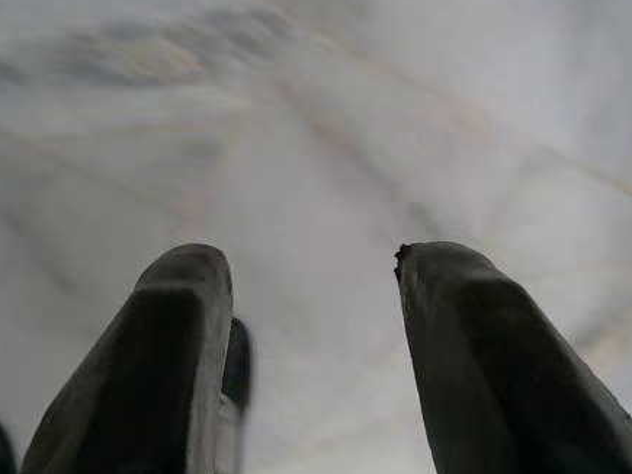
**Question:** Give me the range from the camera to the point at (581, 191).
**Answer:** approx. 65.1 cm

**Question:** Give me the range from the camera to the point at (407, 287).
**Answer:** approx. 9.7 cm

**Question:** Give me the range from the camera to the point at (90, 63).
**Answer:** approx. 64.7 cm

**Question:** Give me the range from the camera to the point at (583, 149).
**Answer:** approx. 65.3 cm

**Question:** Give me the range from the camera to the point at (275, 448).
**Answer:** approx. 63.8 cm

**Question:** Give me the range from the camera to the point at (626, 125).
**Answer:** approx. 65.8 cm

